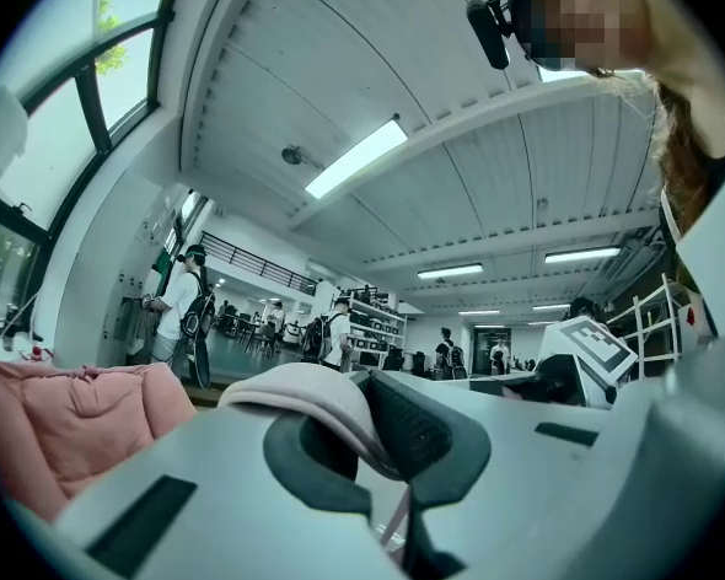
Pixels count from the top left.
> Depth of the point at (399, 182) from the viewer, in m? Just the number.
2.03
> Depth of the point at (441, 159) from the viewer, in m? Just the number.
1.60
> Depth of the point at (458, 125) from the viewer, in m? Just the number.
1.11
